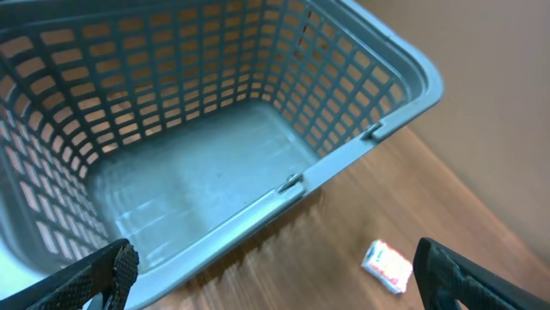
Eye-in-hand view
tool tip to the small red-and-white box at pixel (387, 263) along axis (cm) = 25.5
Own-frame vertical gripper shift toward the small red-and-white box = down
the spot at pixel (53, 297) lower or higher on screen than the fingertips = lower
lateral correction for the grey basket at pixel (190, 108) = left
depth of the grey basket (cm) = 48.1
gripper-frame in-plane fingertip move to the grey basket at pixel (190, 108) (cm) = left: 14.8, down: 6.6
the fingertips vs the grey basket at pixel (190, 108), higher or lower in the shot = lower
